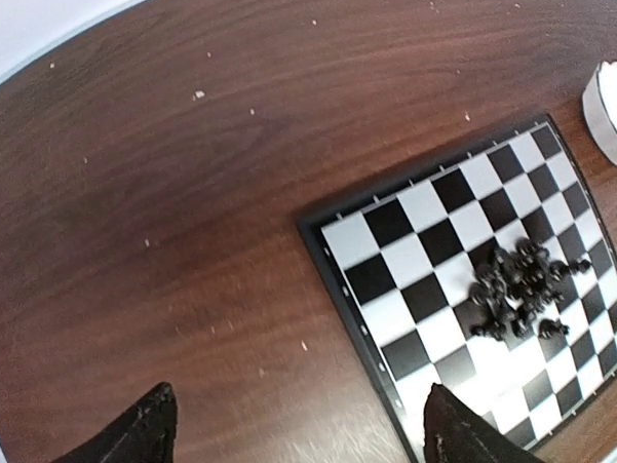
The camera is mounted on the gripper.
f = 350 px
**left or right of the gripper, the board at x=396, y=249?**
Right.

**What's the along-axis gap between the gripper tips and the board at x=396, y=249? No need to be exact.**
16 cm.

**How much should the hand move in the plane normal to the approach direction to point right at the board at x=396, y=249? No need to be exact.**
7 cm to the right, then 3 cm down.

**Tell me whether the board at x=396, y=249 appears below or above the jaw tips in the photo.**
Above.

